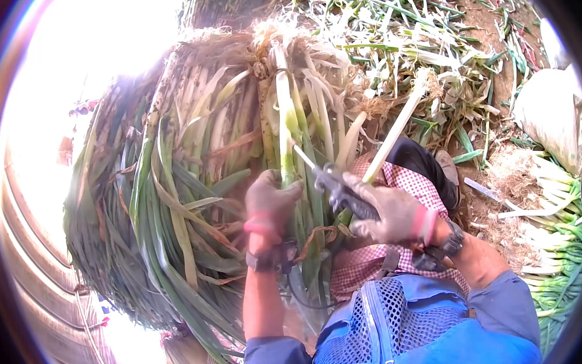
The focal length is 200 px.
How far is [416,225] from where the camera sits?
8.90 inches

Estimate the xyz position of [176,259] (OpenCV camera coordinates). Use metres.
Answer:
(-0.238, 0.156, 0.330)

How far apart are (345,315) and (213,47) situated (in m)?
0.659

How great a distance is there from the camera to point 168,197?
0.317 metres

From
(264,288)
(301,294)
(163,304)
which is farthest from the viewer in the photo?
(163,304)

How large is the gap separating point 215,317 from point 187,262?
6.40 inches

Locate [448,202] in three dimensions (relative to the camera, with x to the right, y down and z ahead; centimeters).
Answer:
(52.6, 6.3, 49.6)

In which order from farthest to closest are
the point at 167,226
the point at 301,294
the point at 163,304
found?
the point at 163,304 → the point at 301,294 → the point at 167,226

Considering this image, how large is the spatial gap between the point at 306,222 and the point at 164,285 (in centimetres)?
34.9

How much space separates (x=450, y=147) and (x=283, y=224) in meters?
0.806

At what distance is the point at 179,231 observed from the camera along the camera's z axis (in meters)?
0.326

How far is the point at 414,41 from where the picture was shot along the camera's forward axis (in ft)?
1.809

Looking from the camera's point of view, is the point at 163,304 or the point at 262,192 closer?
the point at 262,192

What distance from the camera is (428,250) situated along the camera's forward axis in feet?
0.806

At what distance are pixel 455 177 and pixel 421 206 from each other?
56.0cm

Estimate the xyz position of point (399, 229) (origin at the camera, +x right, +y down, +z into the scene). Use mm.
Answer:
(148, 64, 234)

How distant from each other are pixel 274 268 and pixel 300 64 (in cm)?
51.3

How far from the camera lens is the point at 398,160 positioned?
1.292 feet

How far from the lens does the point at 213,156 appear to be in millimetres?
421

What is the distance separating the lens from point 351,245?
17.06 inches

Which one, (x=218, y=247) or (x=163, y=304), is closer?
(x=218, y=247)

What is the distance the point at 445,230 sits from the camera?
0.698 ft
